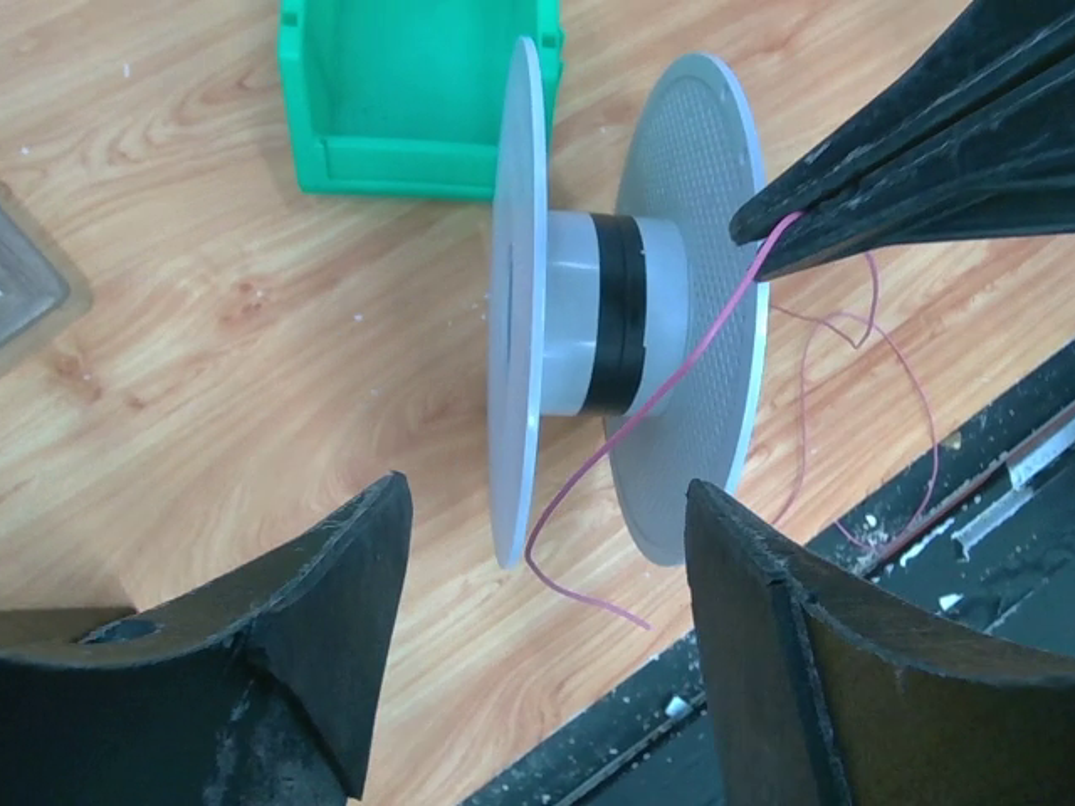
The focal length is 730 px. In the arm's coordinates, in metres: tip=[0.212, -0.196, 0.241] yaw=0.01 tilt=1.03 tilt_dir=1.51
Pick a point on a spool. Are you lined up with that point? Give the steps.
Spool: at (615, 281)
Where the gripper would land if it went straight down: (516, 497)
Gap right in the picture ≈ 0.036 m
Gap up in the picture ≈ 0.077 m
Picture right, in the arm's axes = (cos(yaw), sin(yaw)) = (cos(0.01), sin(0.01)) = (1.000, 0.010)
Picture up, in the arm's axes = (-sin(yaw), cos(yaw)) = (-0.010, 1.000)
Move = gap right * picture right + gap up * picture up = 0.036 * (1.000, 0.010) + 0.077 * (-0.010, 1.000) = (0.035, 0.077) m
New position = tip + move = (0.212, -0.196) + (0.035, 0.077) = (0.247, -0.119) m
Distance to move = sqrt(0.035^2 + 0.077^2) = 0.085 m
Lined up (within 0.02 m)? 0.085 >= 0.02, so no
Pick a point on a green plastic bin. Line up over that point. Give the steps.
Green plastic bin: at (393, 62)
Where the gripper would land if it went straight down: (516, 497)
Gap right in the picture ≈ -0.059 m
Gap up in the picture ≈ 0.236 m
Picture right, in the arm's axes = (cos(yaw), sin(yaw)) = (cos(0.01), sin(0.01)) = (1.000, 0.010)
Picture up, in the arm's axes = (-sin(yaw), cos(yaw)) = (-0.010, 1.000)
Move = gap right * picture right + gap up * picture up = -0.059 * (1.000, 0.010) + 0.236 * (-0.010, 1.000) = (-0.061, 0.235) m
New position = tip + move = (0.212, -0.196) + (-0.061, 0.235) = (0.151, 0.039) m
Distance to move = sqrt((-0.061)^2 + 0.235^2) = 0.243 m
Lined up before the move (within 0.02 m)? 0.243 >= 0.02, so no
